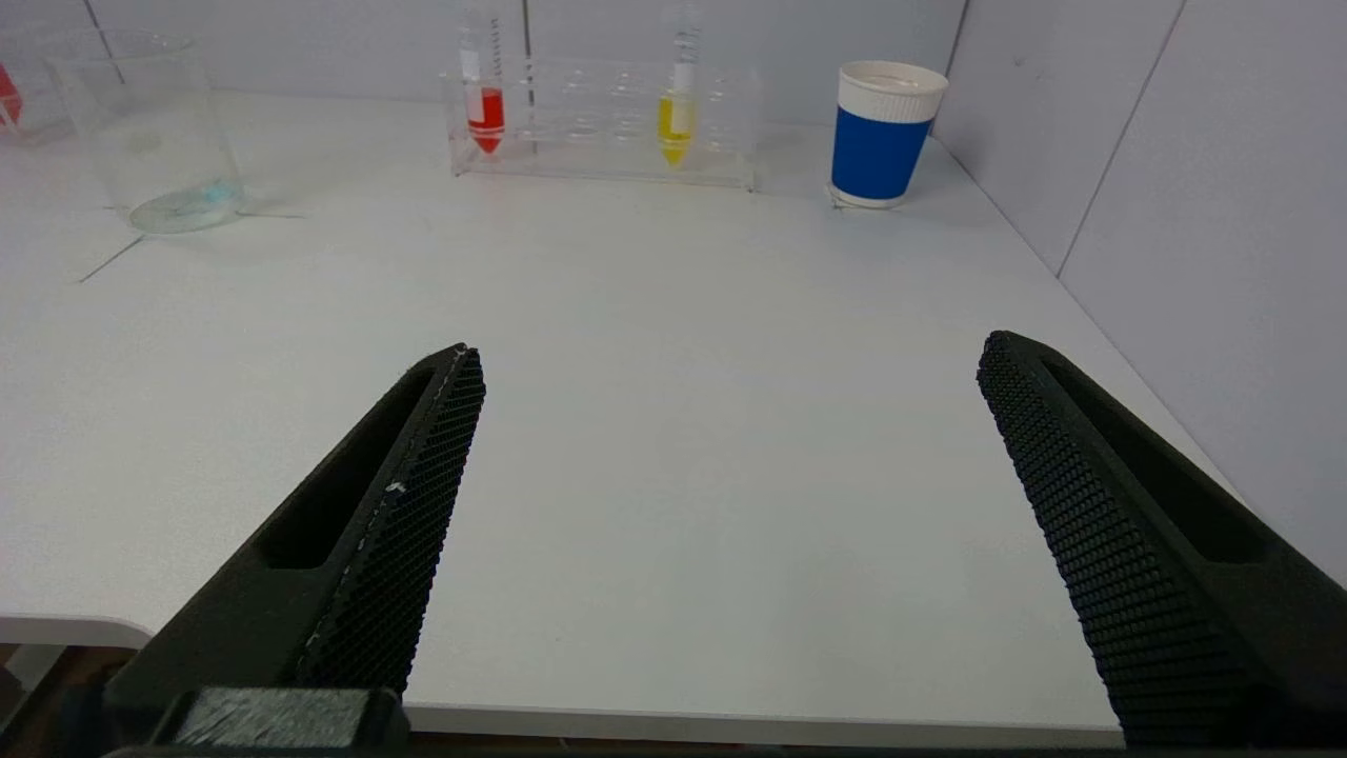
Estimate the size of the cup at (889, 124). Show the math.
Actual size ≈ 11.1 cm
Edges: (882, 208), (895, 62)
Size in pixels = √((895 - 882)² + (208 - 62)²) = 147 px
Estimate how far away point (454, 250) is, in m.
0.435
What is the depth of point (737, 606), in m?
0.244
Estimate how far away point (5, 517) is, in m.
0.256
